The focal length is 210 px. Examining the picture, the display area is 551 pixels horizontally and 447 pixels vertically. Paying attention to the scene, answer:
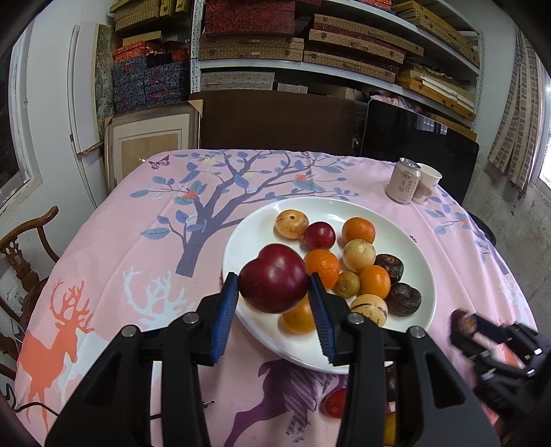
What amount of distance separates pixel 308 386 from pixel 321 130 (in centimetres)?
111.8

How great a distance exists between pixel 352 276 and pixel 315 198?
0.149 m

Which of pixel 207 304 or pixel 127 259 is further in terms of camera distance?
pixel 127 259

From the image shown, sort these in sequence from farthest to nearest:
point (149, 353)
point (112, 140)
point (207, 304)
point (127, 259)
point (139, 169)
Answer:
point (112, 140) > point (139, 169) > point (127, 259) > point (207, 304) > point (149, 353)

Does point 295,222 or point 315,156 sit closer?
point 295,222

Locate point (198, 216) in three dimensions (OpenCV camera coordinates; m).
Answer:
(-0.116, -0.016, 0.318)

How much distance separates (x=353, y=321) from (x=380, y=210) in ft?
1.194

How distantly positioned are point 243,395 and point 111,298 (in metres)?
0.178

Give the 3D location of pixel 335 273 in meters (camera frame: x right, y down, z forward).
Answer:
(0.064, 0.047, 0.205)

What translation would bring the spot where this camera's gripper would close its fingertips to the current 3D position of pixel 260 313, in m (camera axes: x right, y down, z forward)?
(-0.011, 0.048, 0.059)

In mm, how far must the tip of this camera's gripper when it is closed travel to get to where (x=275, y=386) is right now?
108

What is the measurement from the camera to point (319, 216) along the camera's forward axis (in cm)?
32.1

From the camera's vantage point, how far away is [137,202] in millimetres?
330

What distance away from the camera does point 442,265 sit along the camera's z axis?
0.267 meters

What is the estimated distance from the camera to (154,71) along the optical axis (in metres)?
0.847

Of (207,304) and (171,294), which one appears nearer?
(207,304)

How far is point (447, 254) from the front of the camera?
0.285 metres

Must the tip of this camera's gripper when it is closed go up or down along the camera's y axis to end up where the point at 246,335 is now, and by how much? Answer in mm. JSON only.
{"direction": "down", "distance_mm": 71}

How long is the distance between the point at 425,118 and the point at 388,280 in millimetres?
1171

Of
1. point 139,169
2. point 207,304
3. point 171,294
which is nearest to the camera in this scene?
point 207,304

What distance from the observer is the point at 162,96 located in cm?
95.0

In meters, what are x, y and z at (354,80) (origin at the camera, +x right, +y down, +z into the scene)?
(0.454, -0.803, 0.898)

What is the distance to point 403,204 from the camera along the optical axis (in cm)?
41.1

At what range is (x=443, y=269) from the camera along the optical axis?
259mm

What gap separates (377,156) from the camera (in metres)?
0.994

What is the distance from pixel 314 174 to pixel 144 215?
13.99 inches

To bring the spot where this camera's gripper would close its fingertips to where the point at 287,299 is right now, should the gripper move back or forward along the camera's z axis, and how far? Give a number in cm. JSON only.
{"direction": "back", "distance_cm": 2.5}
